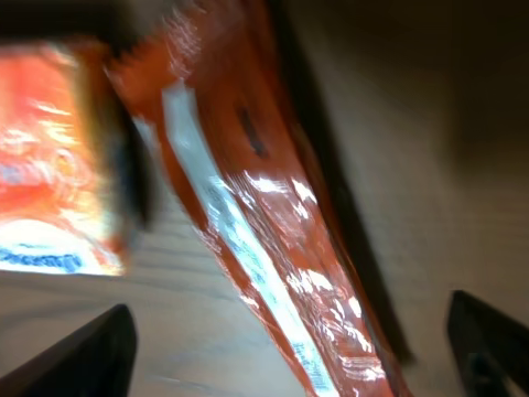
Query: The long orange-red snack wrapper located at (x=198, y=86) sideways from the fingers: how far? Tell me briefly.
Result: Close to 0.8 inches left.
Query: The orange packet located at (x=27, y=137) sideways from the fingers: how far? Tell me briefly.
Result: Close to 2.8 inches left.
Query: find the forward offset of the orange packet located at (x=27, y=137) from the fingertips along the gripper's axis
Tell me briefly.
Result: About 1.0 inches along the axis.
Query: Measured only along the gripper's pointing direction, how far away from the fingertips is the long orange-red snack wrapper located at (x=198, y=86)? Tell me briefly.
Result: Looks like 0.8 inches.
